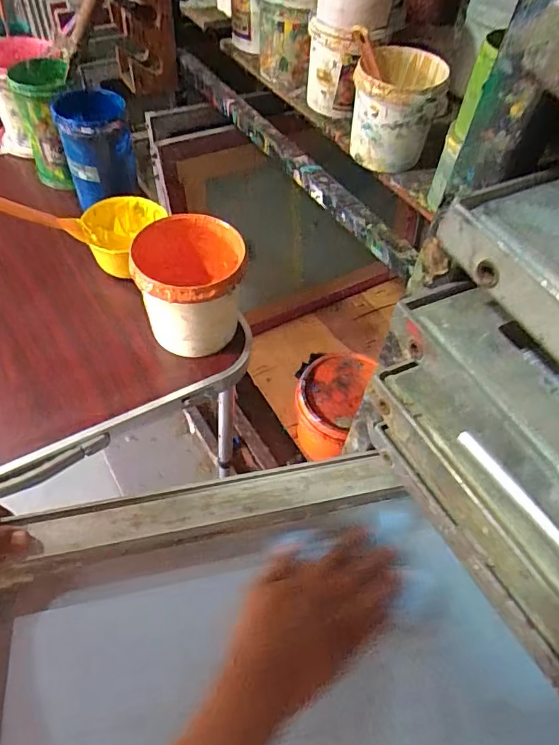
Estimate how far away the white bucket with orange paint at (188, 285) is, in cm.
59.2
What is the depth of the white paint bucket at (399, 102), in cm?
70.8
